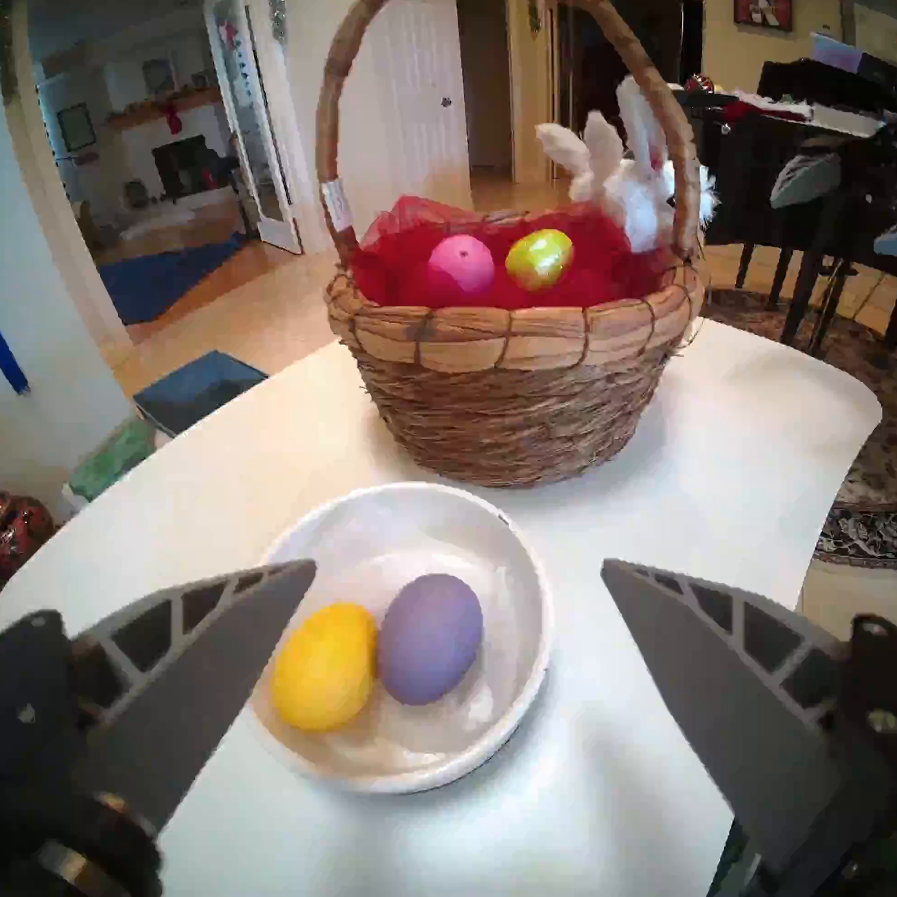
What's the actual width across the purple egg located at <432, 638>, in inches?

Around 1.6 inches, I'd say.

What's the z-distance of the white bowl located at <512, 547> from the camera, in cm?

20.7 centimetres or so.

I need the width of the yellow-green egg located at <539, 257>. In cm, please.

Approximately 4.1 centimetres.

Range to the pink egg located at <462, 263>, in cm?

24.5 centimetres or so.

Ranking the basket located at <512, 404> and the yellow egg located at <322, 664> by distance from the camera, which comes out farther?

Looks like the basket.

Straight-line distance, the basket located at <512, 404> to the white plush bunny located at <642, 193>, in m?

Roughly 0.159 metres.

